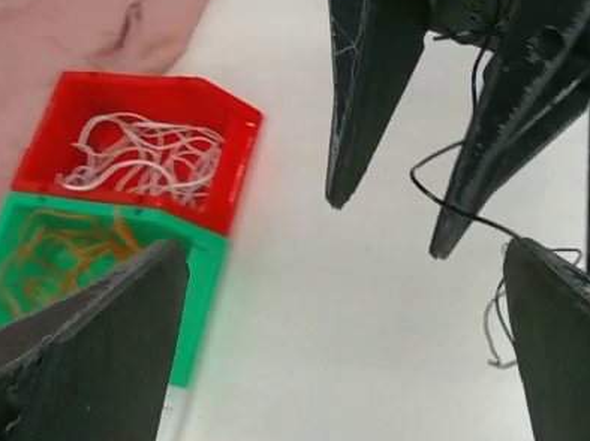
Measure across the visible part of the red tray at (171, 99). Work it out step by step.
Physical size ≈ 18.2 cm
Edge pixels: (41, 120), (248, 164)
Apparent size = sqrt((248 - 41)^2 + (164 - 120)^2) = 212 px
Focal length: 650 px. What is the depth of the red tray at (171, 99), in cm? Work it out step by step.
Depth = focal length * physical size / apparent size = 650 * 18.2 / 212 = 55.8 cm
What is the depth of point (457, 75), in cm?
59.5
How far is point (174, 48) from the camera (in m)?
0.649
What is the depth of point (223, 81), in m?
0.636
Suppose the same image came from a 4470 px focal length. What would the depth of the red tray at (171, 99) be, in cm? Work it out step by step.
Depth = focal length * physical size / apparent size = 4470 * 18.2 / 212 = 383.7 cm
